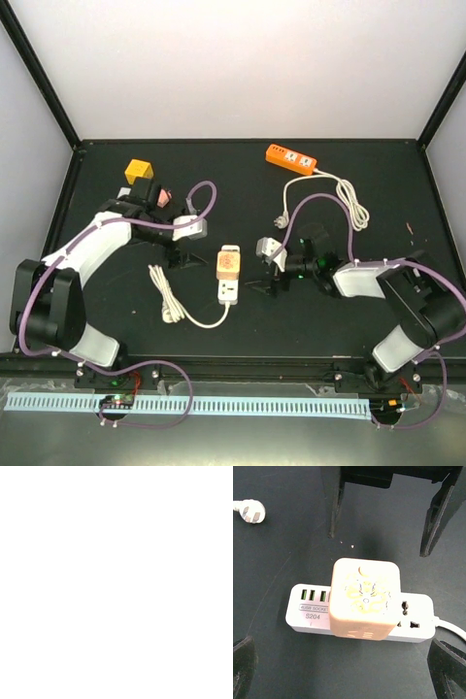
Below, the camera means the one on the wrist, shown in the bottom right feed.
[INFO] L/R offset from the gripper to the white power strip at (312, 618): left: 1.3 inches
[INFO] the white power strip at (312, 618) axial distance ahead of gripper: 3.9 inches
